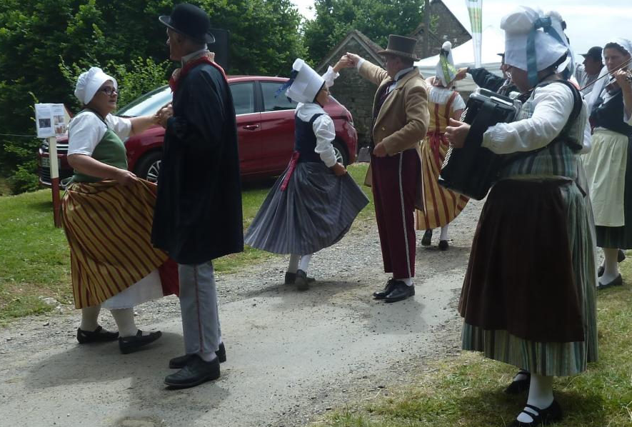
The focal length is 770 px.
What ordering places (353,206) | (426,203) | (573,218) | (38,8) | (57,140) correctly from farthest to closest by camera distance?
(38,8) → (57,140) → (426,203) → (353,206) → (573,218)

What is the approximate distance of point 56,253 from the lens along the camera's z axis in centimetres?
794

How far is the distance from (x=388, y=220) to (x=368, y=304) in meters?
0.69

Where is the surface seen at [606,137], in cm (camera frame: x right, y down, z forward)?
(226, -59, 591)

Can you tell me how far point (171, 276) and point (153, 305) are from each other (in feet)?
5.41

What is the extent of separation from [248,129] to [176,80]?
6678 millimetres

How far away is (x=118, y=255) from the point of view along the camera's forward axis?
4939 millimetres

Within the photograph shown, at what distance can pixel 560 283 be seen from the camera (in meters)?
3.40

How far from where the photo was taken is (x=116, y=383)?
4.52m

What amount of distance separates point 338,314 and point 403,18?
4599 centimetres

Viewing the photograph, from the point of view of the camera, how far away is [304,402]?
4.20 m

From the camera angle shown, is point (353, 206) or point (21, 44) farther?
point (21, 44)

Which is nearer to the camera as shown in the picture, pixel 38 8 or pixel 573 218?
pixel 573 218

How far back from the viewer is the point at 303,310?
6072 mm

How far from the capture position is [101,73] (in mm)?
5014

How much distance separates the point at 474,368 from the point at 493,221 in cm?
121

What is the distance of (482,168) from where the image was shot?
353 centimetres

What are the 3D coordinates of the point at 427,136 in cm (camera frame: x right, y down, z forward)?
(120, -83, 824)

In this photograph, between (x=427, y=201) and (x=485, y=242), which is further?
(x=427, y=201)

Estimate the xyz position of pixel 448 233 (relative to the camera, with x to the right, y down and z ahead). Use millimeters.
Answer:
(1628, 249, 9374)

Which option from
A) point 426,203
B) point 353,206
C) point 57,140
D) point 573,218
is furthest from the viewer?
point 57,140

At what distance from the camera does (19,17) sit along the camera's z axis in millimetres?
25868

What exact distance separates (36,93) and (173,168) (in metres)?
24.1
